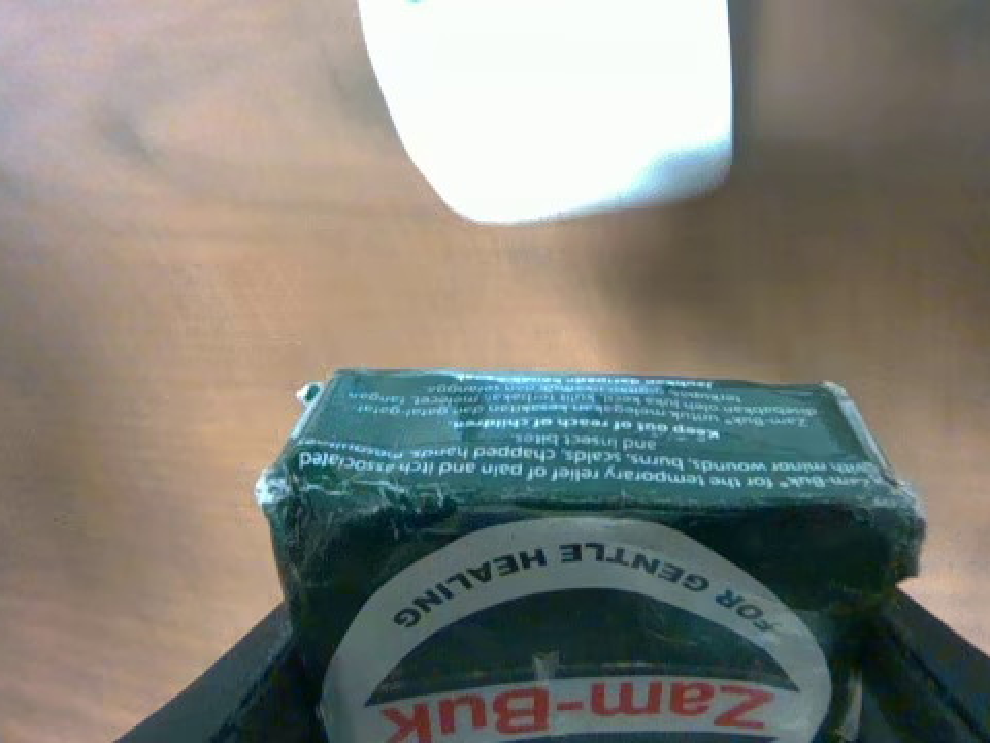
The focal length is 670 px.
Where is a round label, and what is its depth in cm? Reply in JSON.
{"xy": [526, 587], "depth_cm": 6.4}
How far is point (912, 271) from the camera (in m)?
0.194
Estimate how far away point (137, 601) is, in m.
0.241
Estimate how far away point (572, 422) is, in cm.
7.3
